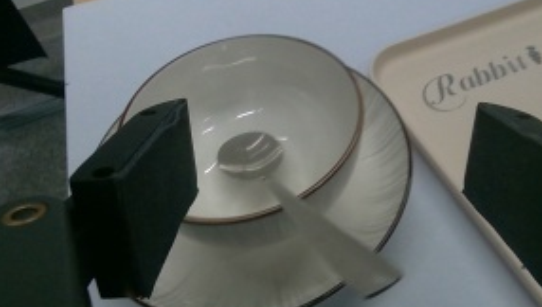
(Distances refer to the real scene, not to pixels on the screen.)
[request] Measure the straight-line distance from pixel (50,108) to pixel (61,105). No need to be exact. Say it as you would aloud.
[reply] four centimetres
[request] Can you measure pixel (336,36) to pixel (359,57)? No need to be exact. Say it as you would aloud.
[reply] three centimetres
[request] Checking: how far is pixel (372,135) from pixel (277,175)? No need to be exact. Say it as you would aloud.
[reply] six centimetres
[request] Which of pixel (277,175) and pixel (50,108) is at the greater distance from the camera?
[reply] pixel (50,108)
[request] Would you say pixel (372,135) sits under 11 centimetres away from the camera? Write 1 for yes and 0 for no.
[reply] 0
